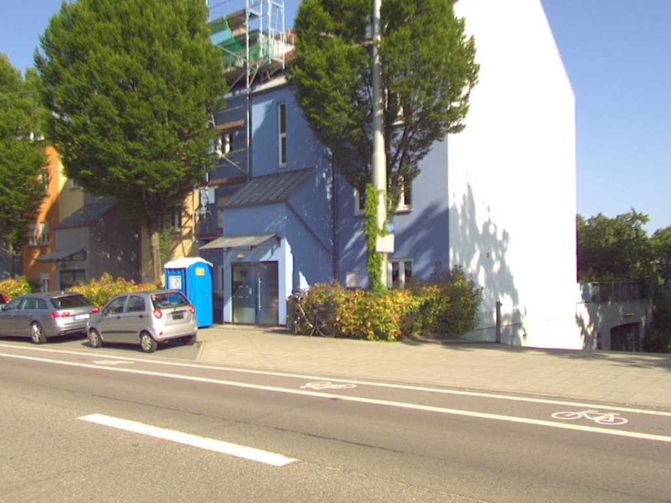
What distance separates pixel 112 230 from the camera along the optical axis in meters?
27.8

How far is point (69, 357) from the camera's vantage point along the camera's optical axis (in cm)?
1520

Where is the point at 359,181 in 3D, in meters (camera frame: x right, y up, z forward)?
(0.66, 1.90, 18.22)

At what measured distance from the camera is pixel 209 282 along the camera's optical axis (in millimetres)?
20913

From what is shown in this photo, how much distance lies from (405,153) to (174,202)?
10714mm

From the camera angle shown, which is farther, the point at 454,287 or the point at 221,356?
the point at 454,287

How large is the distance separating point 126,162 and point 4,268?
18.1 m

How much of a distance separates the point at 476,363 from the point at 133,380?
21.7ft

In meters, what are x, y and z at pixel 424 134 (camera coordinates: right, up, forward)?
(2.27, 2.93, 16.95)

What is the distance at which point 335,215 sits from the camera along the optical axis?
2211 cm

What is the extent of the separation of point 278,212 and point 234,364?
24.8 feet

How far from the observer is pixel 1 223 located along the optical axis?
1198 inches

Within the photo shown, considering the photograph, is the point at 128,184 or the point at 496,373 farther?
the point at 128,184

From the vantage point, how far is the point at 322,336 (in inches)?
670

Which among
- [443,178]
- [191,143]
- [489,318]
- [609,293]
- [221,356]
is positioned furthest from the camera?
[609,293]

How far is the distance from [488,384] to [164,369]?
620 cm

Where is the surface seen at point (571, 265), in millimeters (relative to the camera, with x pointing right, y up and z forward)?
(9983, -599, 28172)

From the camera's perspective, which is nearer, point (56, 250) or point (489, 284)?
point (489, 284)

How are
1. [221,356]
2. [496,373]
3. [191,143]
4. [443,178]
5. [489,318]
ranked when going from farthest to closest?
[191,143], [489,318], [443,178], [221,356], [496,373]

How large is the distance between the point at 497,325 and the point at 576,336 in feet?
38.4

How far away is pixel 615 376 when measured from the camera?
35.8ft

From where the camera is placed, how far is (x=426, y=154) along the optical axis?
17.6 metres

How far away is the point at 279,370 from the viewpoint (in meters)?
12.6
